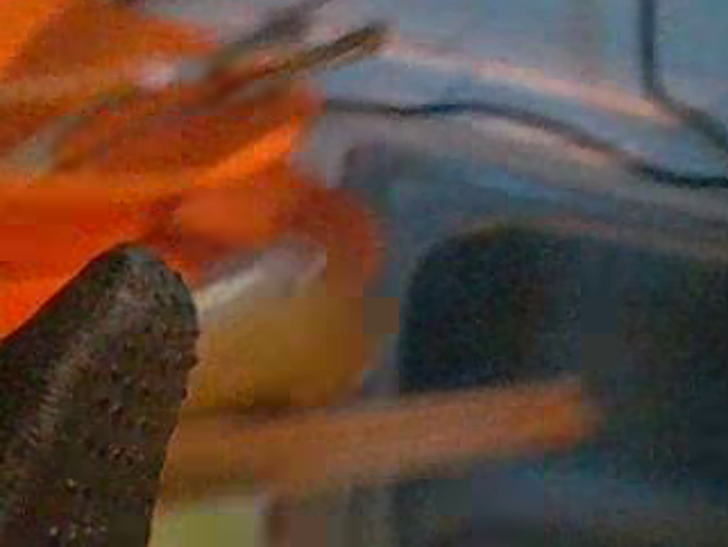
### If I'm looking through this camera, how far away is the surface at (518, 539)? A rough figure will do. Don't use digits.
Forty-seven centimetres

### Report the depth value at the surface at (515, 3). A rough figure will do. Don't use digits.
Forty-eight centimetres

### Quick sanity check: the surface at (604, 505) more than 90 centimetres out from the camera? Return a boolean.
False

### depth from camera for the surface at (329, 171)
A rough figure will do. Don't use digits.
Forty-three centimetres

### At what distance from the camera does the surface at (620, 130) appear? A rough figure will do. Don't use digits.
Fifty centimetres

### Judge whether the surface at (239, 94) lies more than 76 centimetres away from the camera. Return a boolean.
False

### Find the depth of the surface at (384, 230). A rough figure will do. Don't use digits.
Forty centimetres

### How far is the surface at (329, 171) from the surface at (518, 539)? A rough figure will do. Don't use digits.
Twenty-one centimetres

